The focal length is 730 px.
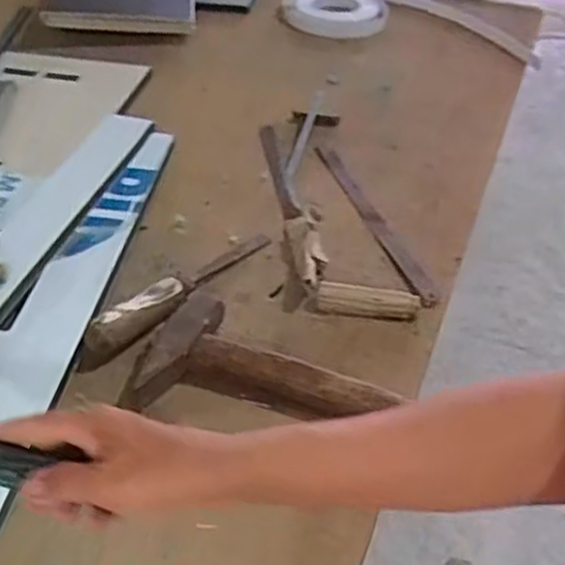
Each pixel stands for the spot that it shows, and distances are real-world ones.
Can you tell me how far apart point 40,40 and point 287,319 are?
64.7 cm

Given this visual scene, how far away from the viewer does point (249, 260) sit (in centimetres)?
76.8

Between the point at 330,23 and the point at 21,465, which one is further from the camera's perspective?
the point at 330,23

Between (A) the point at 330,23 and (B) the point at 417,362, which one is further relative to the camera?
(A) the point at 330,23

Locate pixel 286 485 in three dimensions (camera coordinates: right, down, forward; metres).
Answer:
(0.003, 0.113, 0.410)

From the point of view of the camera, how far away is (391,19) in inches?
45.47

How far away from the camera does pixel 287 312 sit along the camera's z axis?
0.71 metres

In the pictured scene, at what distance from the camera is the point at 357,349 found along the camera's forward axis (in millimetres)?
702

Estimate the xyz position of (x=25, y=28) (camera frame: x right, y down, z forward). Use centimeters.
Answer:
(-37.3, -36.9, 105.0)

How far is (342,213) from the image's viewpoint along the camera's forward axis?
0.81 meters

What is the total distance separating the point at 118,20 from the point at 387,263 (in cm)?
61.0

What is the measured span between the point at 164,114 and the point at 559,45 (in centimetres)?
157.1

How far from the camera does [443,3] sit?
3.993ft

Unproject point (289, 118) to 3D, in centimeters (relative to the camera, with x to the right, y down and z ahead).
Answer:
(1.0, -21.6, 94.9)

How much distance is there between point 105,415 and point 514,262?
1273mm

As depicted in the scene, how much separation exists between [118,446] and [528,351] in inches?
44.69

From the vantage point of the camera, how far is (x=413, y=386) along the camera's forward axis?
687 mm

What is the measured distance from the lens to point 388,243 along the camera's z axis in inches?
30.75

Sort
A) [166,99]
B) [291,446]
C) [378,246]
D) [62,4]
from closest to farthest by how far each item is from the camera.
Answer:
[291,446] < [378,246] < [166,99] < [62,4]

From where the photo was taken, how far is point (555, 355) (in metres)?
1.39

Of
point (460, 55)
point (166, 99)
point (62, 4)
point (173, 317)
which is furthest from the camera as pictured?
point (62, 4)

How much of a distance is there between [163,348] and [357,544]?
0.769 ft
